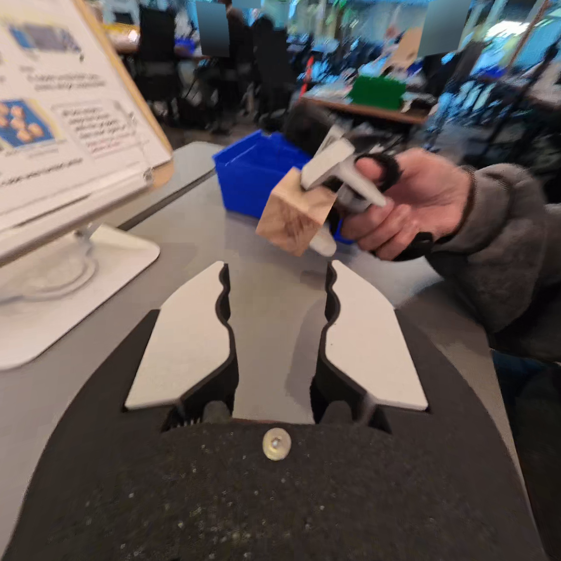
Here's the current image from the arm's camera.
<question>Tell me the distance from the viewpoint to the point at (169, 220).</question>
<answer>about 44.2 centimetres</answer>
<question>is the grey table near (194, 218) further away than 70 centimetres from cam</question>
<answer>no</answer>
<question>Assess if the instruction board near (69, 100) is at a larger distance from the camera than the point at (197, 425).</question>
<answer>yes</answer>
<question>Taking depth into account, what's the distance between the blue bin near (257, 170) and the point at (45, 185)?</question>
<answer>about 26.9 centimetres</answer>
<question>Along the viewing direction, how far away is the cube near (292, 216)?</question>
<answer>about 15.2 centimetres</answer>
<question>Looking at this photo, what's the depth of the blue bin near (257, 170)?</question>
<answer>about 39.1 centimetres</answer>
